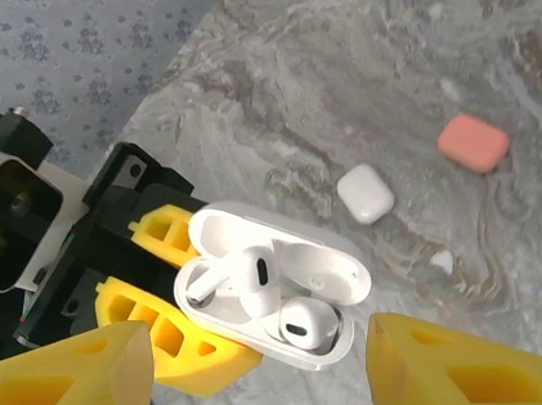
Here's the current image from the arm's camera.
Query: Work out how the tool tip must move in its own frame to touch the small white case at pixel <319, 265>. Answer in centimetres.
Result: 1.8 centimetres to the right, 2.5 centimetres down, 5.2 centimetres forward.
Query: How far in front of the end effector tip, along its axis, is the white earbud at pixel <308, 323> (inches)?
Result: 1.5 inches.
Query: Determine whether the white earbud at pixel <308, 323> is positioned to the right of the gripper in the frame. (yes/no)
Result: Yes.
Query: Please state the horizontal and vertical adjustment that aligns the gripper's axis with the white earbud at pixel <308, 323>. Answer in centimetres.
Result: 1.4 centimetres to the right, 3.5 centimetres down.
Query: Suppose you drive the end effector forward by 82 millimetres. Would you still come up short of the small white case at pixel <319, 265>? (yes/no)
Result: No.
